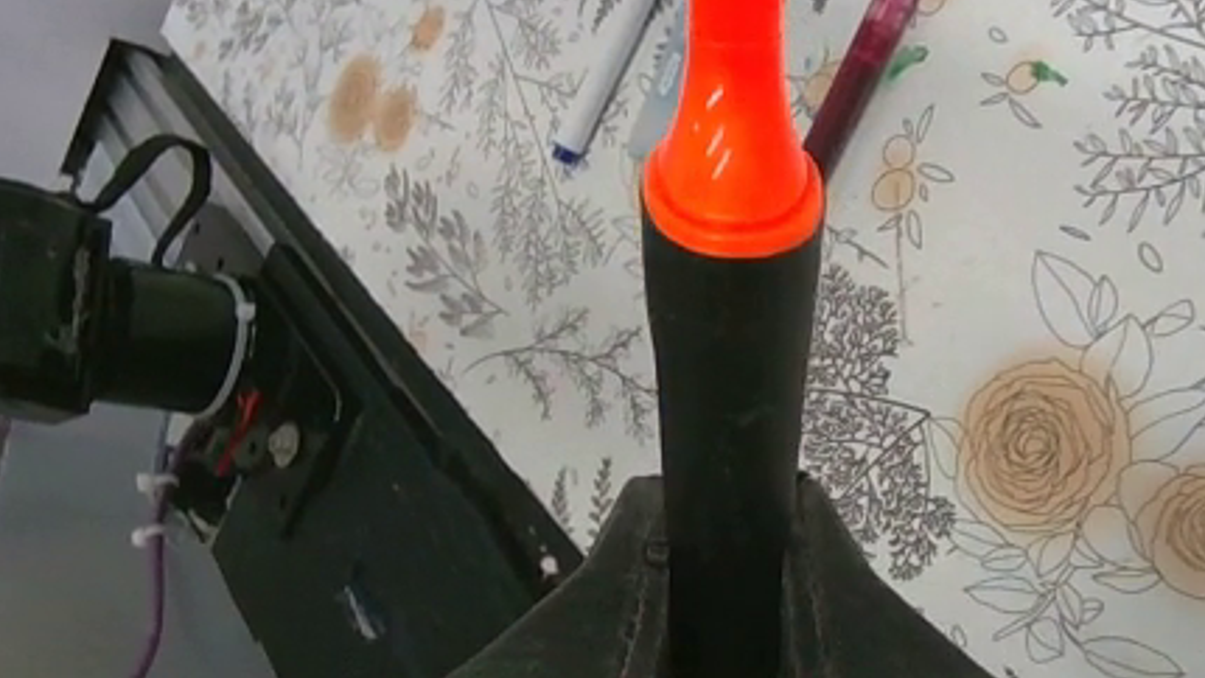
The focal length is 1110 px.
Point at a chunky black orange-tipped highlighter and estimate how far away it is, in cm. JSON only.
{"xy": [735, 200], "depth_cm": 9.1}
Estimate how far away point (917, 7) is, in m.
0.29
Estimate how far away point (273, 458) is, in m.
0.46
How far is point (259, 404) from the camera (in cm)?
47.2
